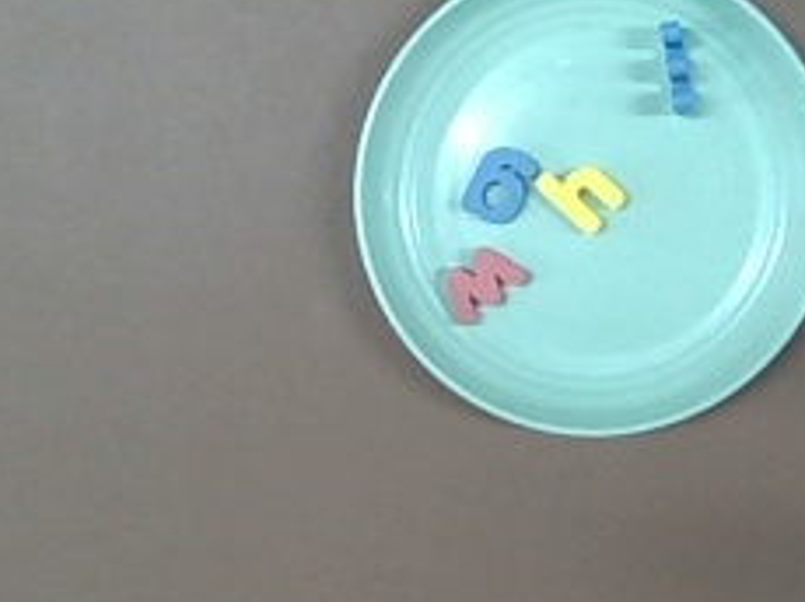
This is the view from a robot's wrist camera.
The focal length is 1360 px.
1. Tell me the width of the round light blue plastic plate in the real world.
Approximately 20.0cm
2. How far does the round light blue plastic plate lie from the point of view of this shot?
Approximately 58.7cm
